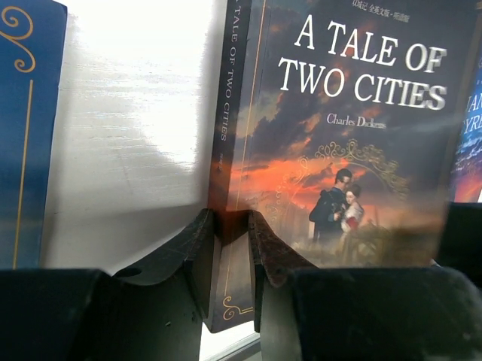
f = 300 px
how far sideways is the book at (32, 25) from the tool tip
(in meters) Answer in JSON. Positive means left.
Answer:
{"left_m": 0.055}
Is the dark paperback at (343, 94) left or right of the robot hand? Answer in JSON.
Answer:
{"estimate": "right"}
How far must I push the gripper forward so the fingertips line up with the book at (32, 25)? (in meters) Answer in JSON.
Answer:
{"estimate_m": 0.008}
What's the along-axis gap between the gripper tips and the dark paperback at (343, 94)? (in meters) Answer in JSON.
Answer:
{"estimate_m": 0.043}
